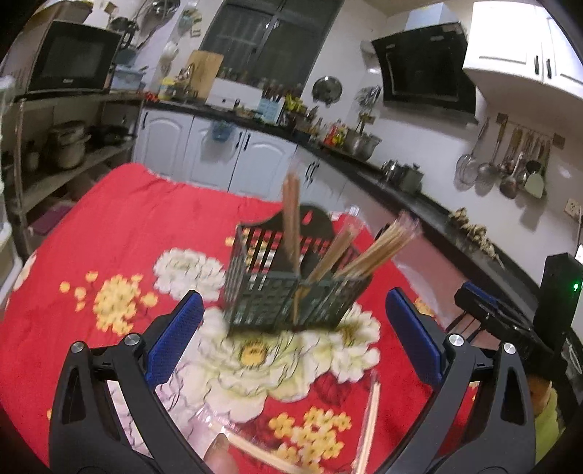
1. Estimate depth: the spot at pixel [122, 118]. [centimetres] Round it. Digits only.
115
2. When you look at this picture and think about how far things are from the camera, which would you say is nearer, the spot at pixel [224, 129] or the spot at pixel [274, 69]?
spot at pixel [224, 129]
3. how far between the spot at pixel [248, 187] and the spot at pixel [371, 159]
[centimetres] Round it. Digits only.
102
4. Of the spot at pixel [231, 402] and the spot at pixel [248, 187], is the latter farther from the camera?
yes
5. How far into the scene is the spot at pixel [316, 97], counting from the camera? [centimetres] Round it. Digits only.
196
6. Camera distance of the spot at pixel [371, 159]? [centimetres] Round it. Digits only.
167
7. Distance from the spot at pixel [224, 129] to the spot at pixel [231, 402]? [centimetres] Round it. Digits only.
159
